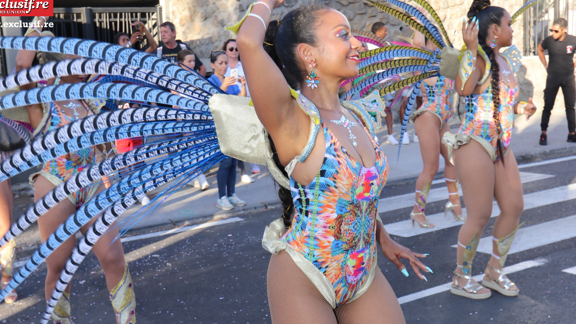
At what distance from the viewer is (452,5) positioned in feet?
44.5

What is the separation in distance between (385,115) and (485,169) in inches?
71.7

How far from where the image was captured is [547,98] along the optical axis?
35.4ft

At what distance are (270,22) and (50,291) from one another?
7.93 feet

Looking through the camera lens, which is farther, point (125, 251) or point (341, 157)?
point (125, 251)

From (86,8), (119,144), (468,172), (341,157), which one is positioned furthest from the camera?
(86,8)

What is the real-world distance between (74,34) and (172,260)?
6.72 meters

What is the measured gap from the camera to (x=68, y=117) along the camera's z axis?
11.9 feet

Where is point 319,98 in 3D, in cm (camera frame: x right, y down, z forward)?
(12, -24, 225)

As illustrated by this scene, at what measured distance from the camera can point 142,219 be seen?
7.02 meters

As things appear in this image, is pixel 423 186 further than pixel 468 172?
Yes

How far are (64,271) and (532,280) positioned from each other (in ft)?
12.5

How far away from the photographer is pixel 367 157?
85.8 inches

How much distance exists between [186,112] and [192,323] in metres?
2.39

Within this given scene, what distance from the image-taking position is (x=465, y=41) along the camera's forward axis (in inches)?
155

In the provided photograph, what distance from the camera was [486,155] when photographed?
4179 millimetres

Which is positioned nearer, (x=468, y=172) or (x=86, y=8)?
(x=468, y=172)

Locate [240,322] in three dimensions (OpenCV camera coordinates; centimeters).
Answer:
(-35, 116, 419)

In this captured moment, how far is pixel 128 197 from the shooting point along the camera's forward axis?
87.3 inches

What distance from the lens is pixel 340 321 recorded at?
7.35 ft

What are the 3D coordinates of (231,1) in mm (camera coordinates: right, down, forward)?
(-1084, -3067, 11108)

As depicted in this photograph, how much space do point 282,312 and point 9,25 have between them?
9.16 meters

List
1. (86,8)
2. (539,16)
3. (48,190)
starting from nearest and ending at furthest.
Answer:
(48,190), (86,8), (539,16)
